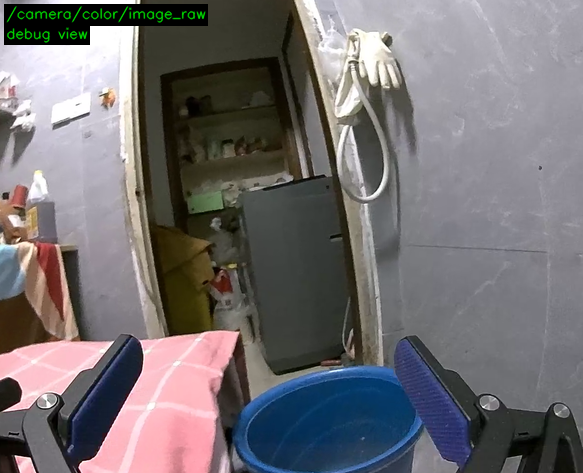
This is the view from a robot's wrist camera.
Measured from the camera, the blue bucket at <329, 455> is 462 millimeters away.
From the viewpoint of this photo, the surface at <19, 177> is 770 millimeters away.
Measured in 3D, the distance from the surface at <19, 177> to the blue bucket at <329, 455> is 1308 millimeters.
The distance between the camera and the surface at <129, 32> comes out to 846 millimeters.
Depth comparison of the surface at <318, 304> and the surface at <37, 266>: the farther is the surface at <318, 304>.
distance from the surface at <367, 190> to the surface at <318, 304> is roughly 596 millimeters
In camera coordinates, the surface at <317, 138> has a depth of 1796 millimeters.
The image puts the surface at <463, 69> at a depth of 494 millimeters.
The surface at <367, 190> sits 956 millimeters from the camera.
